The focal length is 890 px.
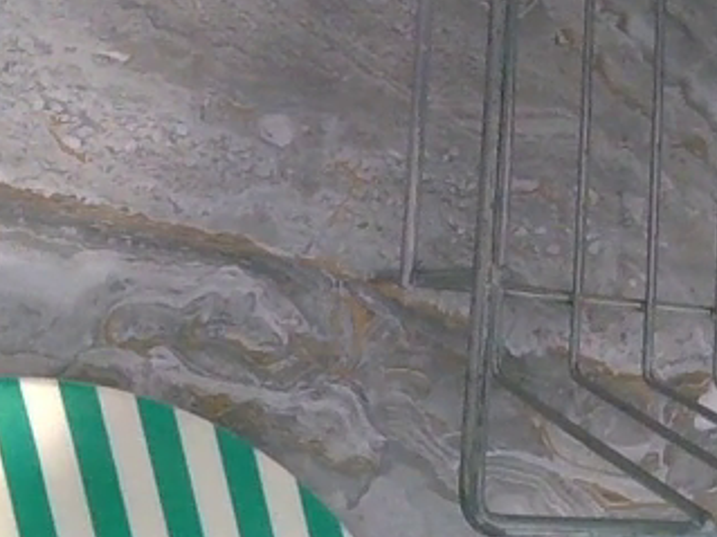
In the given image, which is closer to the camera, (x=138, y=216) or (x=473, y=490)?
(x=473, y=490)

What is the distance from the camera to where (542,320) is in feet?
0.963

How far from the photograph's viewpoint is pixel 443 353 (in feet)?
0.925

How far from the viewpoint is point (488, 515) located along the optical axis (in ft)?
0.530

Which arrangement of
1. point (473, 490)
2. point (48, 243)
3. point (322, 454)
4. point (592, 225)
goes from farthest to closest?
point (592, 225), point (322, 454), point (48, 243), point (473, 490)

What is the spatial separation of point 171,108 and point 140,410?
8.8 cm

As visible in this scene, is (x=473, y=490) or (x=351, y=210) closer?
(x=473, y=490)

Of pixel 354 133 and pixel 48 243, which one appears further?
pixel 354 133

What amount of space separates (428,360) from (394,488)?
40 mm

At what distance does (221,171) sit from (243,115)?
0.74 inches

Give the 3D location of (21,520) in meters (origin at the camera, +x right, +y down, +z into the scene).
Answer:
(-0.092, 0.068, 0.236)

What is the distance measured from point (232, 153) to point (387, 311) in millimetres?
68

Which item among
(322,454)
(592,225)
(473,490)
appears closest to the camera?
(473,490)

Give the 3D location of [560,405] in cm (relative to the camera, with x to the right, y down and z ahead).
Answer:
(6.5, 4.4, 29.4)

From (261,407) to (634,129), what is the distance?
0.521 ft

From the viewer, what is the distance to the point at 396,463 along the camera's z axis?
10.83 inches

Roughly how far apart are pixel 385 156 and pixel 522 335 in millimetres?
73

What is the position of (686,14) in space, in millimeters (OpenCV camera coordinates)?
(116, -91, 318)

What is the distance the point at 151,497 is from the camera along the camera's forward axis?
247 mm

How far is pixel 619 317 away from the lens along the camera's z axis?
303 mm

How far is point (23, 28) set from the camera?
24.6cm

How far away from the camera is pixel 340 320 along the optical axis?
0.892 ft

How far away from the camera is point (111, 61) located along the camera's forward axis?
25.4cm
